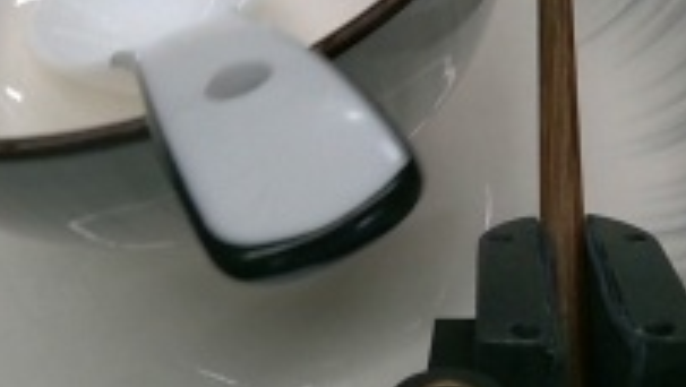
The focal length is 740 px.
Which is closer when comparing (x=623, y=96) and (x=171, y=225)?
(x=171, y=225)

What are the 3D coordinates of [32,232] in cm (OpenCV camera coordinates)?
(-4.1, 0.6, 10.9)

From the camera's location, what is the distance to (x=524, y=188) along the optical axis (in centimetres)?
14.5

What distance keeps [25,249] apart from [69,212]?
0.221 feet

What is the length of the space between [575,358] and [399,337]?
5.3 centimetres

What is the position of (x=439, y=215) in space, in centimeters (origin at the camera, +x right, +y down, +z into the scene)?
(2.0, 0.4, 14.7)

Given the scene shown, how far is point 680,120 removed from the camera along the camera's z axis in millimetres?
134

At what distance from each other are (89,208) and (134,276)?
0.191ft

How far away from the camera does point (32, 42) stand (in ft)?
0.487

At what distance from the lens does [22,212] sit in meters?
0.098

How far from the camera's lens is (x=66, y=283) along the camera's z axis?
0.503 feet

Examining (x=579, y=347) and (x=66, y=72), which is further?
(x=66, y=72)

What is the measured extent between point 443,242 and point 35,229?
7.0 cm

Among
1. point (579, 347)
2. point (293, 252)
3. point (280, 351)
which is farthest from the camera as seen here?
point (280, 351)

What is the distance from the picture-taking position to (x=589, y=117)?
0.149 m

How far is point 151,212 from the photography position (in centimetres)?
9.8

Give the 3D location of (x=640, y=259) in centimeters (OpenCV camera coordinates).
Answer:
(3.6, 0.8, 8.6)

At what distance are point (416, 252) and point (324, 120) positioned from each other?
8.6 centimetres

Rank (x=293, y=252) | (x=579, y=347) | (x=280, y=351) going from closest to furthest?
(x=293, y=252)
(x=579, y=347)
(x=280, y=351)

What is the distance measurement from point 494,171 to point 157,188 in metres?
0.077

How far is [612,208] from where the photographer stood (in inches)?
5.40

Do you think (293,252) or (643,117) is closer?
(293,252)

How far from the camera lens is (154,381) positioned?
141 mm
